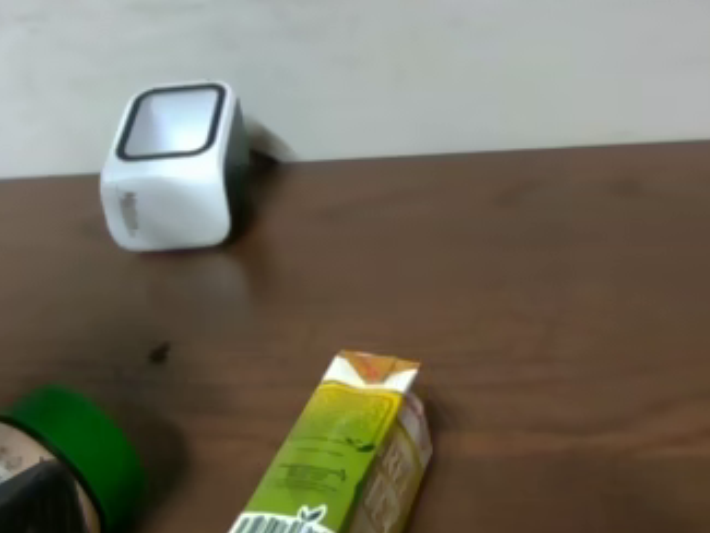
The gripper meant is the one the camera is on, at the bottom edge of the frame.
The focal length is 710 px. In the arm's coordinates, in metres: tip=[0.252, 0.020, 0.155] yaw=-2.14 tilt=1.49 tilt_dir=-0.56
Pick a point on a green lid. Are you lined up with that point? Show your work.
Green lid: pixel (62, 418)
Going straight down, the gripper lands: below the image
Offset right in the image ≈ -0.148 m
Offset up in the image ≈ 0.136 m
Image right, in the arm's axes = (cos(yaw), sin(yaw)) = (cos(-2.14), sin(-2.14)) = (-0.539, -0.842)
Image up, in the arm's axes = (-sin(yaw), cos(yaw)) = (0.842, -0.539)
Move = offset right * image right + offset up * image up = -0.148 * (-0.539, -0.842) + 0.136 * (0.842, -0.539) = (0.194, 0.051) m
New position = tip + move = (0.252, 0.020) + (0.194, 0.051) = (0.446, 0.071) m
Distance to move = sqrt(0.194^2 + 0.051^2) = 0.201 m
Lined up (within 0.02 m)? 0.201 >= 0.02, so no
